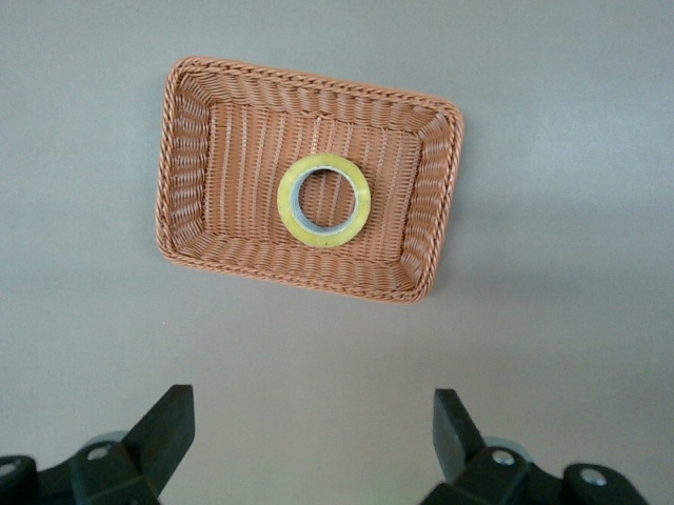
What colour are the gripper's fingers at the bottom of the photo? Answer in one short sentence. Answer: The gripper's fingers are black.
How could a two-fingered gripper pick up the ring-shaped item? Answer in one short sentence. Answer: Put one finger through the hole and the other outside the ring, then close gently on its side.
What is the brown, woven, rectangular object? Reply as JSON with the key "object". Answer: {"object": "basket"}
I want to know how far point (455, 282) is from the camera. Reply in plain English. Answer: Point (455, 282) sits about 55.5 centimeters away.
